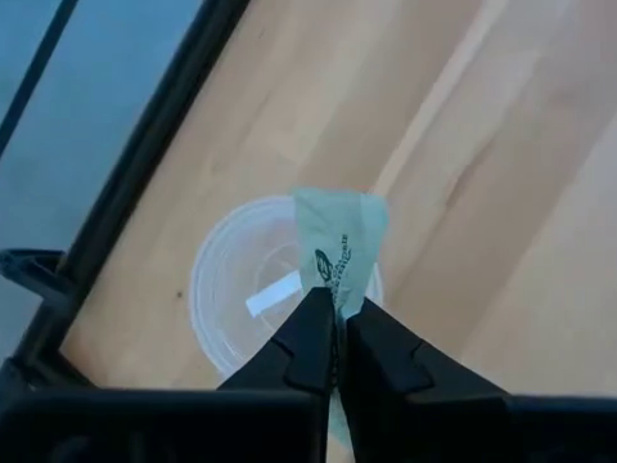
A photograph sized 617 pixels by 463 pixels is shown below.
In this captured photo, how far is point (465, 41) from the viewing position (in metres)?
0.27

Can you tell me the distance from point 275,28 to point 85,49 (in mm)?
1361

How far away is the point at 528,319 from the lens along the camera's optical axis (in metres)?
0.24

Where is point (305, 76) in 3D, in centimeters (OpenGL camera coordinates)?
(-0.3, 10.8, -29.2)

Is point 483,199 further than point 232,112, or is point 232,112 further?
point 232,112

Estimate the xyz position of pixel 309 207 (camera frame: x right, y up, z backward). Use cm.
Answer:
(0.0, 0.6, -10.4)

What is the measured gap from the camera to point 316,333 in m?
0.08

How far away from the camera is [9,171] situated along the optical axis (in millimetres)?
1455

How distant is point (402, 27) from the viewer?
0.28 metres

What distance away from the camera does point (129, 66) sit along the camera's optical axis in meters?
1.27

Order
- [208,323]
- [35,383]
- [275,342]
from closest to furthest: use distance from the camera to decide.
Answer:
[275,342], [208,323], [35,383]

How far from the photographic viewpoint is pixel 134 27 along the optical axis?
49.21 inches

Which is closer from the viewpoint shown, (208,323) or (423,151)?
(208,323)

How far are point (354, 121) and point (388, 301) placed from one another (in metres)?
0.12

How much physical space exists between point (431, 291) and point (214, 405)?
0.24 meters

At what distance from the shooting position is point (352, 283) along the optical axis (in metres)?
0.10

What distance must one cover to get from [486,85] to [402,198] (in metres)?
0.09

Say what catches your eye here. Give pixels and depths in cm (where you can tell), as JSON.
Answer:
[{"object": "clear bin", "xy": [250, 309]}, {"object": "green packet", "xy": [339, 251], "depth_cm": 10.0}]
